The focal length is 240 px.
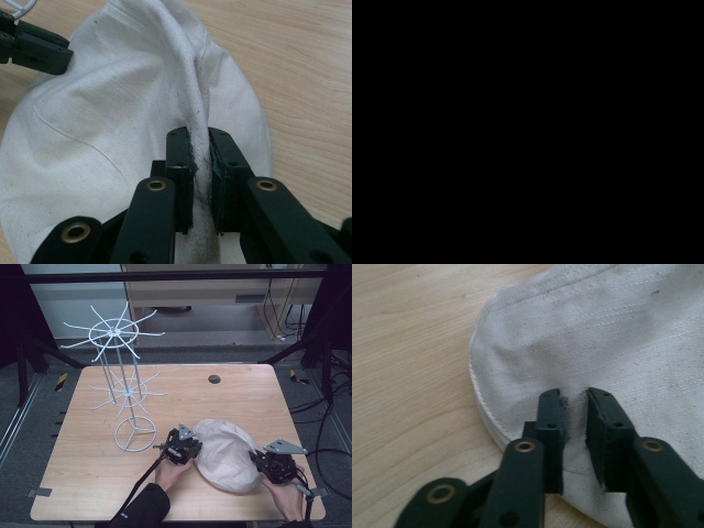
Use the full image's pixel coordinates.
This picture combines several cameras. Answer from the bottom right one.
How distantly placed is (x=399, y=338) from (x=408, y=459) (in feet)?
0.285

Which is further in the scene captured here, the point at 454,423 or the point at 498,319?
the point at 454,423

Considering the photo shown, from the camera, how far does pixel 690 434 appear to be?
0.090m

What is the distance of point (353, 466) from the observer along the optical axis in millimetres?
122

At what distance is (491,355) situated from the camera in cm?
11.3

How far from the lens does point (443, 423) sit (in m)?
0.135

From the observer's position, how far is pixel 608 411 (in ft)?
0.263

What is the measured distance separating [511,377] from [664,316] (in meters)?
0.071

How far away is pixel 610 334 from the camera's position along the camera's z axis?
0.367 ft

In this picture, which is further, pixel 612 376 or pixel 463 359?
pixel 463 359

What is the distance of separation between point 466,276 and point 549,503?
0.629 ft

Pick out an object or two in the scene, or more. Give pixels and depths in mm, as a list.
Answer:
- cap (658,341): 97 mm

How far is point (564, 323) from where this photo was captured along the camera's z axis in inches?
4.33

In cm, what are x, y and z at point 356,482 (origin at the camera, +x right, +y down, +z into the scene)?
(-7.9, 4.0, 11.8)

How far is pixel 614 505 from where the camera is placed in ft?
0.282

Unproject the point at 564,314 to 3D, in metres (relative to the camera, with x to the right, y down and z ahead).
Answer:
(0.016, -0.035, 0.102)

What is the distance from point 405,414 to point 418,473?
1.40 inches

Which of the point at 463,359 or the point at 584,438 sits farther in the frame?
the point at 463,359
